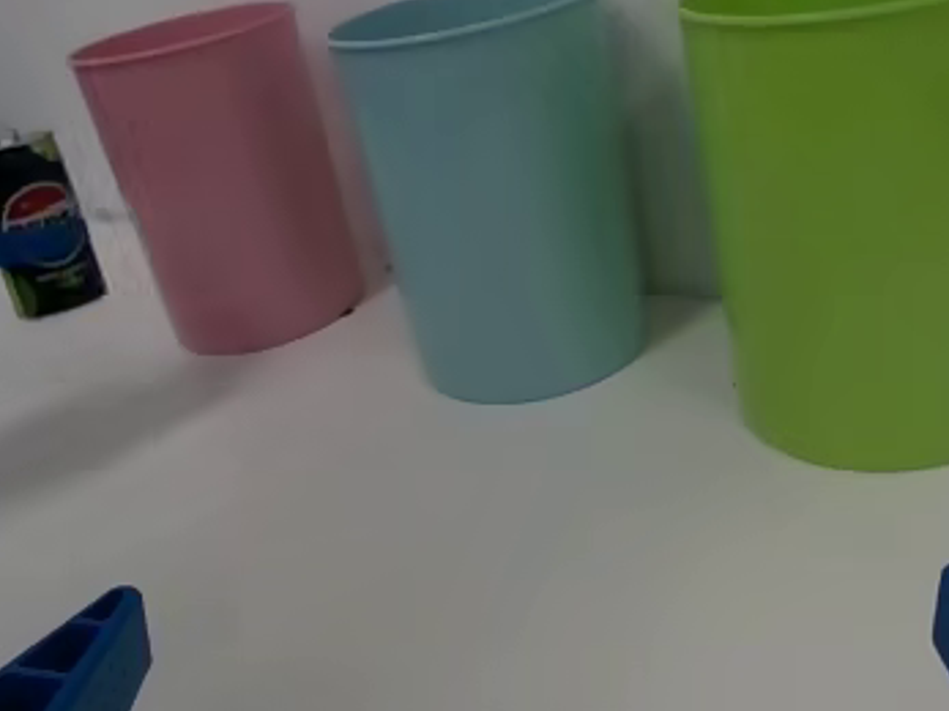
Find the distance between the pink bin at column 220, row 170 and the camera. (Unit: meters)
0.720 m.
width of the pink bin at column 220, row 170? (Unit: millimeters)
146 mm.
